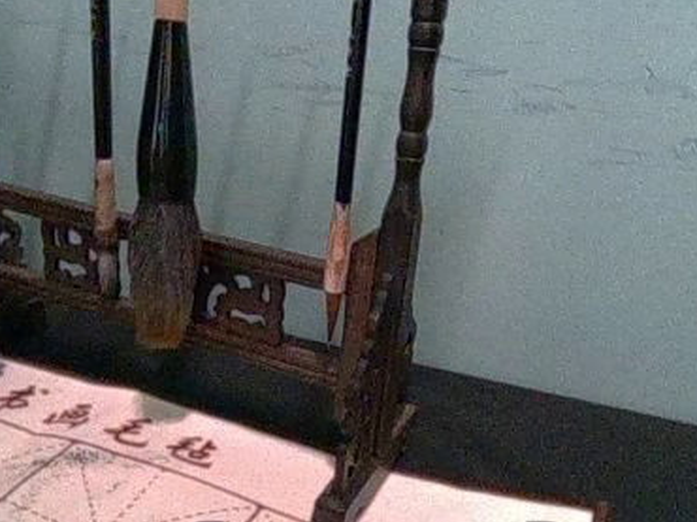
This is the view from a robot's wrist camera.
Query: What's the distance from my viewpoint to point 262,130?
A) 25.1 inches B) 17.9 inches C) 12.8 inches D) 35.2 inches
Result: B
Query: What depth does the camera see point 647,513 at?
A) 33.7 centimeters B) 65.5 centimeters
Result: A
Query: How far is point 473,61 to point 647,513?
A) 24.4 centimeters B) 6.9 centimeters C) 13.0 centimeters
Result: A
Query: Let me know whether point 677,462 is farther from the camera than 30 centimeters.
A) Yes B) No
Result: A
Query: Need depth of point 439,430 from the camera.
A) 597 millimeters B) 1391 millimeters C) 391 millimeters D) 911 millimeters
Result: C
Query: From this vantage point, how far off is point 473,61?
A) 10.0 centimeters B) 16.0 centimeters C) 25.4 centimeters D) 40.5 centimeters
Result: D
